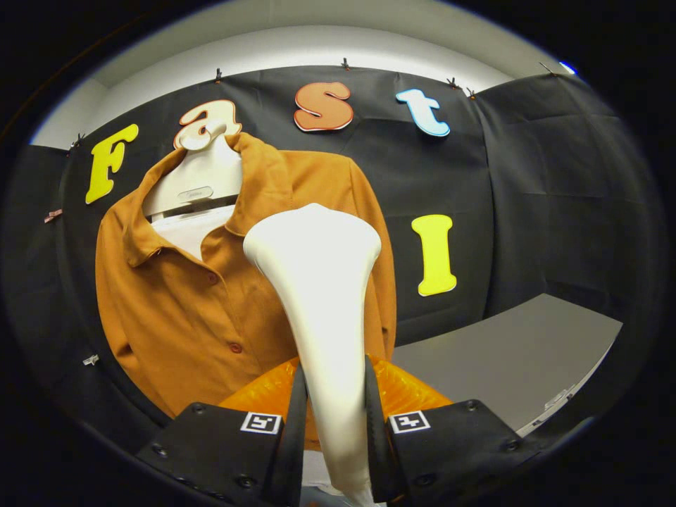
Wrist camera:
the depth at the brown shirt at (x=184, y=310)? About 215 mm from the camera.
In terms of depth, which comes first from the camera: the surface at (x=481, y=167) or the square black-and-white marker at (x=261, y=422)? The square black-and-white marker at (x=261, y=422) sits closer.
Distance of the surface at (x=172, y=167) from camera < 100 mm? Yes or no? no
